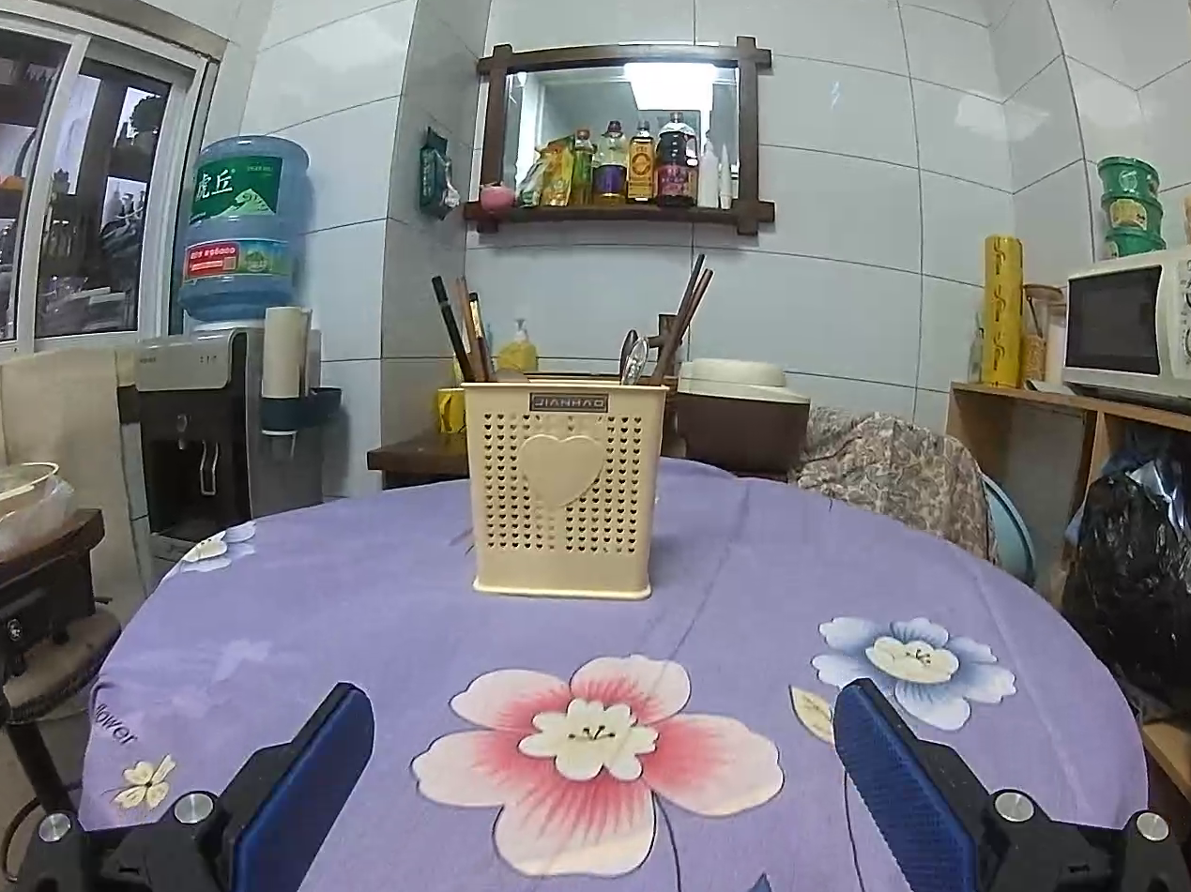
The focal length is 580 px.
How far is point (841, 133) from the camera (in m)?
1.142
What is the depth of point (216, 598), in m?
0.375
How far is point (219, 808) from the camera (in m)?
0.060
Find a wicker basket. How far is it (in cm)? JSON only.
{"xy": [563, 459], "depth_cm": 39.5}
